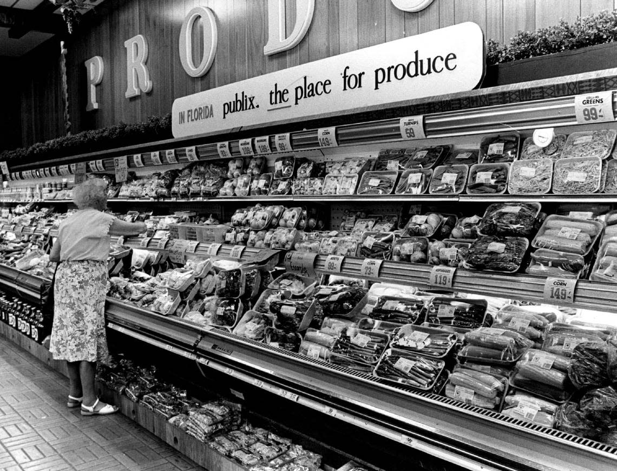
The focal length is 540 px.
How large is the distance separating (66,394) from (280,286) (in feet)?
7.39

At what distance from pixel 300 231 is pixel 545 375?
204 cm

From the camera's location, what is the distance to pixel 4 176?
10.2 metres

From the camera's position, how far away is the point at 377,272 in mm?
2836

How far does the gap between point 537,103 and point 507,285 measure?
3.01 ft

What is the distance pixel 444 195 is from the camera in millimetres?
2904

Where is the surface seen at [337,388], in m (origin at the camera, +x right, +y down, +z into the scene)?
(0.13, 0.69, 2.44)

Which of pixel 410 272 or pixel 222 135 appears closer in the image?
pixel 410 272

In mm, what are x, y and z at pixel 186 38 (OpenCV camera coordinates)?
(-1234, -2003, 5488)

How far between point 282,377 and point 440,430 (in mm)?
922

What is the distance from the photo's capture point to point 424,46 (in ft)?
10.1

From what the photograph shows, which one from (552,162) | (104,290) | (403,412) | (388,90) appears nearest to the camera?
(403,412)

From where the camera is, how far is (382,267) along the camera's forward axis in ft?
9.34

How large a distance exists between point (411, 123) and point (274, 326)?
56.0 inches

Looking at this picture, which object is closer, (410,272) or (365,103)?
(410,272)

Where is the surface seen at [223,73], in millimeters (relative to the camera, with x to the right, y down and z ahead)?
(-807, -1529, 5113)

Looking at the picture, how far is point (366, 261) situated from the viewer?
2910 millimetres

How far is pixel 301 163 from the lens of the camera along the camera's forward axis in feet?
13.3

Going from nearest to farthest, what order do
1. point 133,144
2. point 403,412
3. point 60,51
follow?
point 403,412 < point 133,144 < point 60,51

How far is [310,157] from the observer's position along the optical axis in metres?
4.12

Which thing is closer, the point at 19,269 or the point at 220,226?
the point at 220,226

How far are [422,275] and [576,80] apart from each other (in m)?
1.12

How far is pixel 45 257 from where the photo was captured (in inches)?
238
